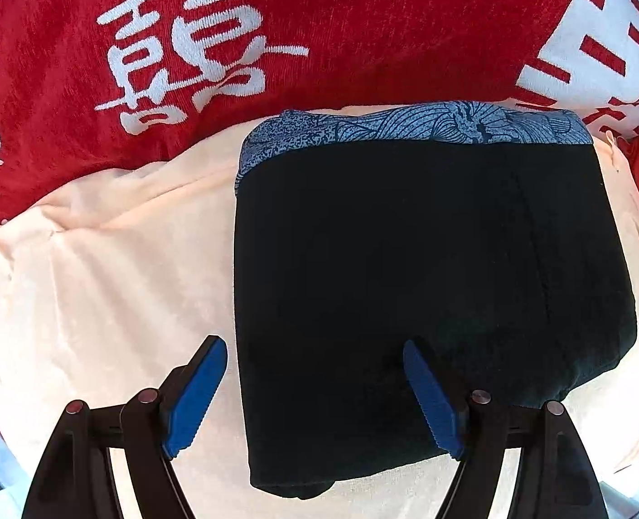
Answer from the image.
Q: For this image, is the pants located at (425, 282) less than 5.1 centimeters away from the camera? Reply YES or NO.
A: NO.
